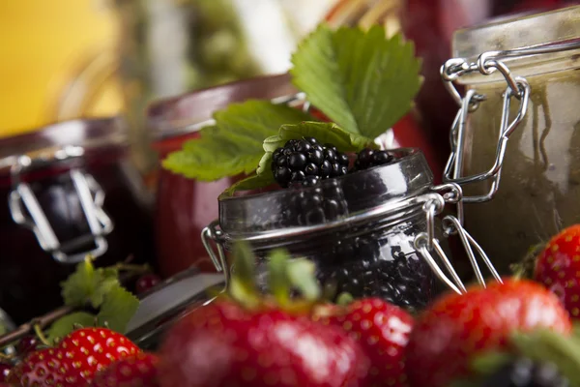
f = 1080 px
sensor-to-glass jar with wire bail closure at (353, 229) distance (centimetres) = 28.9
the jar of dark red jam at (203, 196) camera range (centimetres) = 43.3
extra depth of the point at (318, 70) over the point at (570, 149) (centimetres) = 5.4
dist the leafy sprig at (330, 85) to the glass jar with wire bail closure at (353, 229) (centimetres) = 10.2
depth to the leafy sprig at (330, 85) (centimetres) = 38.0
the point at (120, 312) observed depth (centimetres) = 35.2
